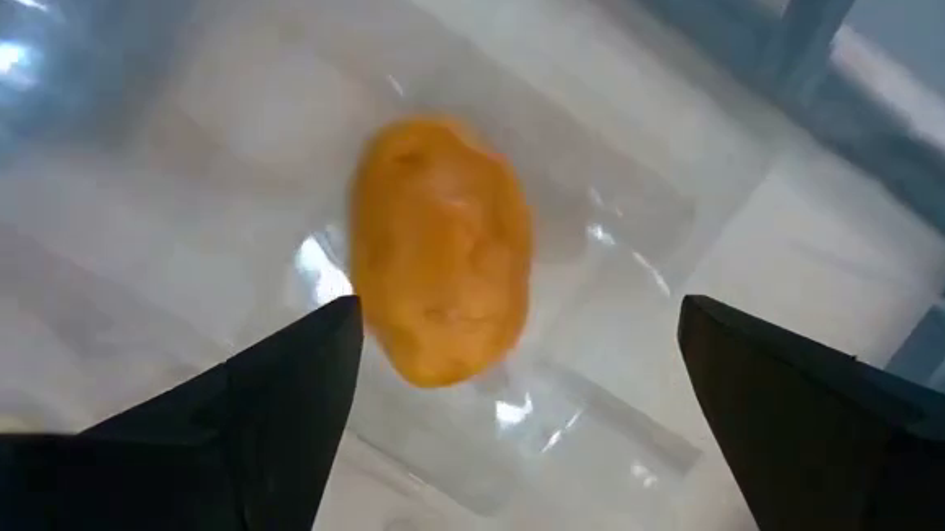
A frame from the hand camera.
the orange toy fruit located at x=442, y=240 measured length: 90 mm.
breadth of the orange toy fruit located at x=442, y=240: 63 mm.
